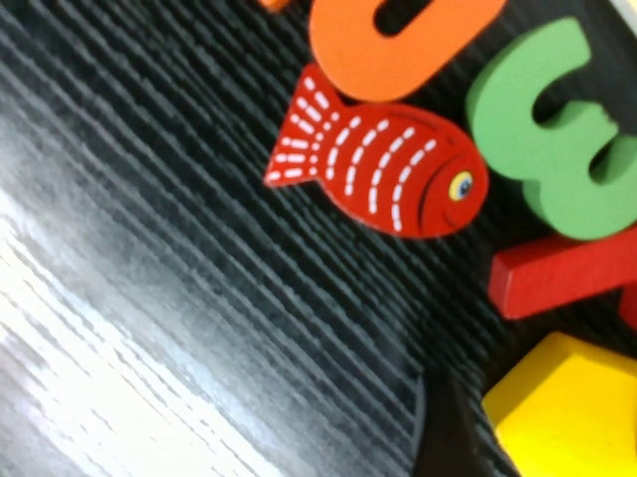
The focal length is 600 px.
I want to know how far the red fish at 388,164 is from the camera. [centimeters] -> 11 centimeters.
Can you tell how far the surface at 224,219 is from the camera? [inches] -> 5 inches.
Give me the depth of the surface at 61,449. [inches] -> 5 inches.
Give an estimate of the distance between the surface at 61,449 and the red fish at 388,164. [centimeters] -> 10 centimeters.
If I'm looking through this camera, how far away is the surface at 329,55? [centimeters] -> 10 centimeters.
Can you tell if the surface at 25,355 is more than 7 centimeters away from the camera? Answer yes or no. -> Yes.
